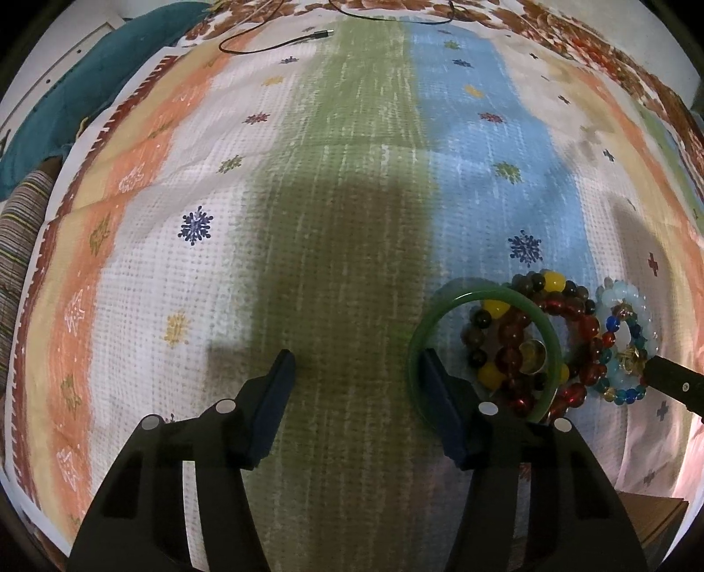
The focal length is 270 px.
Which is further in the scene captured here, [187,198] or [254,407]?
[187,198]

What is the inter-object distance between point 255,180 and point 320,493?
0.544 feet

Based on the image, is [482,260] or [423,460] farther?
[482,260]

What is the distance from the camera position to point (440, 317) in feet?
0.381

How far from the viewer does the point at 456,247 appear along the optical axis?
12.9cm

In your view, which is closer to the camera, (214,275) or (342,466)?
(342,466)

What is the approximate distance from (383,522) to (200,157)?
252 millimetres

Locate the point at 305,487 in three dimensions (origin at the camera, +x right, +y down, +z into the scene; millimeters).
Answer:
(-22, 85, 93)

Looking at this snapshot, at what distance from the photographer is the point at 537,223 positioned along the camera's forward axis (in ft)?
0.432

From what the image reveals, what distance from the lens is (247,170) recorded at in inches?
5.80

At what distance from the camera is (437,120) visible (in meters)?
0.162

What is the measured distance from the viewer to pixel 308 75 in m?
0.191

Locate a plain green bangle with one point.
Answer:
(437, 314)

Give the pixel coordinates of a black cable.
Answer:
[320,34]

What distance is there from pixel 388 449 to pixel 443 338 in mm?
55

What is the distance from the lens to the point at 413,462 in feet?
0.321

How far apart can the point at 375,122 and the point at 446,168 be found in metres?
0.062

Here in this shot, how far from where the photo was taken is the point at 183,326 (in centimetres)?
11.7

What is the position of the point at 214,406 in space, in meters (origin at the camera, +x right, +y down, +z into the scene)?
(-0.044, 0.036, 0.071)
